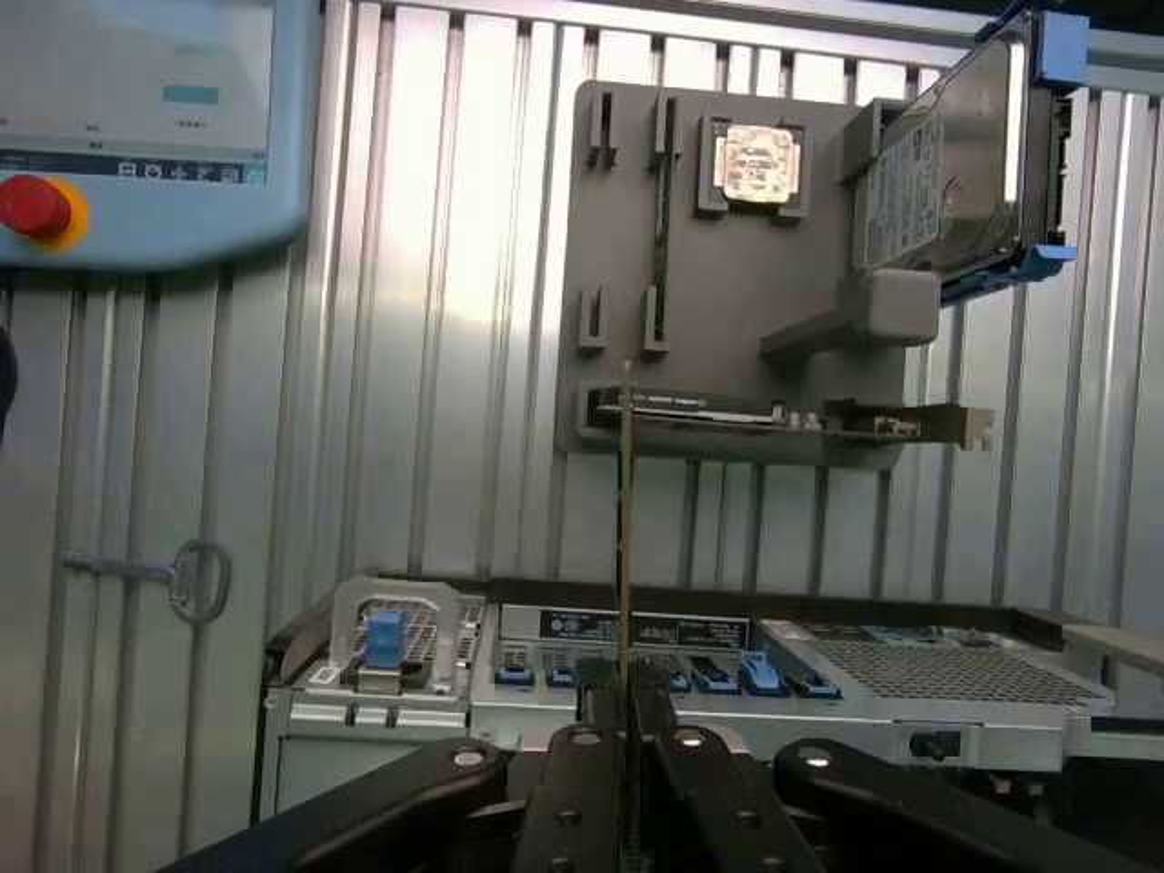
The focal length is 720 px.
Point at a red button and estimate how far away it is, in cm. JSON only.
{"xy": [33, 208], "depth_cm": 34.5}
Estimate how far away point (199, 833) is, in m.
0.41
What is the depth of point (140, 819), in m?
0.41
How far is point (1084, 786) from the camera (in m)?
0.39
